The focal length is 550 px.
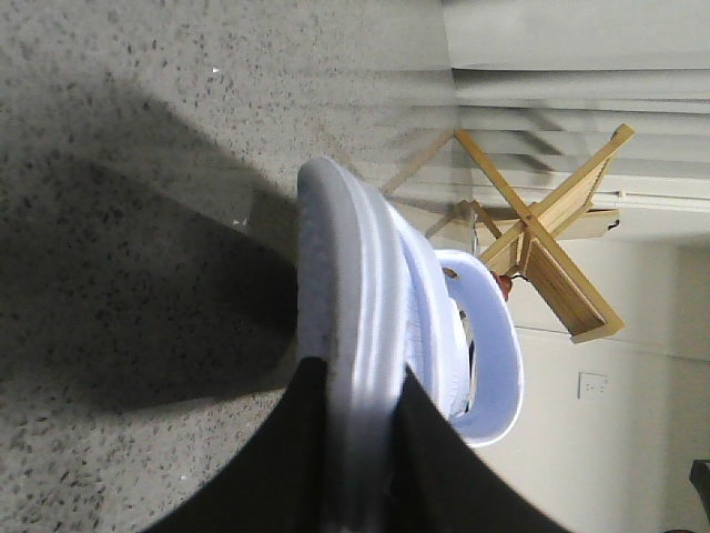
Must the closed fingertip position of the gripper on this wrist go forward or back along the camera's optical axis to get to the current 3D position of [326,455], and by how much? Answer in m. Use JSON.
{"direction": "back", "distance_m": 0.025}

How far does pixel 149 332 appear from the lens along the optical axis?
0.608 ft

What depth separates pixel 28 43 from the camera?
0.130 meters

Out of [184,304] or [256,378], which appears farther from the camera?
[256,378]

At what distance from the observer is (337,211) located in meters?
0.114

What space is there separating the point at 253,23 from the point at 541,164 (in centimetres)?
106.0

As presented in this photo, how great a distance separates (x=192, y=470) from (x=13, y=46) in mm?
166

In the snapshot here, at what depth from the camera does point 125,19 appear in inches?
6.31

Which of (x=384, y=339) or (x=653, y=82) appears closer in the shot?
(x=384, y=339)

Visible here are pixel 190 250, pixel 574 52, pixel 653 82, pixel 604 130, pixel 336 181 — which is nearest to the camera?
pixel 336 181

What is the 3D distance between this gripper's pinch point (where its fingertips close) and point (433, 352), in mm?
46

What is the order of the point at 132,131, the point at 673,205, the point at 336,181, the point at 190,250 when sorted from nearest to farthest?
the point at 336,181, the point at 132,131, the point at 190,250, the point at 673,205

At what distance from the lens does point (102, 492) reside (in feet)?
0.561

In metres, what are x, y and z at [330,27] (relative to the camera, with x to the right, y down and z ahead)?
(-0.015, -0.126, 0.319)

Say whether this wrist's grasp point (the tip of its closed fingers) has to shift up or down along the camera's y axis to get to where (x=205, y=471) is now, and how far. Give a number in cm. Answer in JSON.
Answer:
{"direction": "down", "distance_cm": 6.2}

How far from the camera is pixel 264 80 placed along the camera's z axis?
0.247 metres

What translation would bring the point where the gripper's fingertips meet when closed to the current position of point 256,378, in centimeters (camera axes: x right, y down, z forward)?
(-4.8, 3.3, 15.4)

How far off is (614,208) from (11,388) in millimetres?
1459

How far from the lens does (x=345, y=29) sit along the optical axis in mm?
344

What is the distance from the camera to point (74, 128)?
5.77 inches

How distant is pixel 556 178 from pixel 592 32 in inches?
22.59

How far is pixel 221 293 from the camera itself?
0.229 meters

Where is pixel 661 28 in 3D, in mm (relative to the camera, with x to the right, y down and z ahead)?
(373, -263, 674)

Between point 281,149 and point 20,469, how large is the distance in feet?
0.572

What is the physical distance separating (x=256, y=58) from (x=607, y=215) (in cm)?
140.2

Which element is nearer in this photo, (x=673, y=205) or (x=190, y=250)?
(x=190, y=250)

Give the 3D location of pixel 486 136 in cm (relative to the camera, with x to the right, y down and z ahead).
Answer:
(26.2, -21.7, 109.7)
